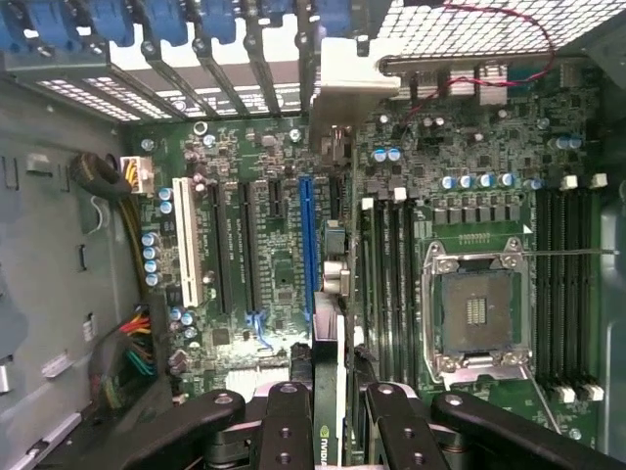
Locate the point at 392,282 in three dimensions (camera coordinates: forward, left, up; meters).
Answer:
(0.270, -0.056, -0.030)

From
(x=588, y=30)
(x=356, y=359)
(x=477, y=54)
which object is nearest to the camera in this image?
(x=356, y=359)

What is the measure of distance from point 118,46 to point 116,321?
0.166m

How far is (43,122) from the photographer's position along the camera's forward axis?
0.183 meters

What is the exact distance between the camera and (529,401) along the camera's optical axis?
281 millimetres

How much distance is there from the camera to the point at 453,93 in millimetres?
232

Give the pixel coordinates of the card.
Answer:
(335,279)

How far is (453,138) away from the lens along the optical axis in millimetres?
263

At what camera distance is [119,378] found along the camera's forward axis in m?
0.216

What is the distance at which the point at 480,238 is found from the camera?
269 millimetres

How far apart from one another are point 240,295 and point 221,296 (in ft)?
0.042

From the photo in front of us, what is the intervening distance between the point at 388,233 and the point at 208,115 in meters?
0.143

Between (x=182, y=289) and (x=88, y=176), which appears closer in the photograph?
(x=88, y=176)

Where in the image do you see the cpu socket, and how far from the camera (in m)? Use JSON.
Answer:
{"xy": [478, 313], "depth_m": 0.274}

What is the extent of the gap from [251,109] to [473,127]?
15.0 cm

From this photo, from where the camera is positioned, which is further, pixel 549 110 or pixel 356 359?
pixel 549 110

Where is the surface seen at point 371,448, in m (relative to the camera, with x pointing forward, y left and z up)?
(0.095, -0.015, -0.052)

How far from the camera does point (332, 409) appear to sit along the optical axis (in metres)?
0.127

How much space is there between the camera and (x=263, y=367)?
0.896 ft
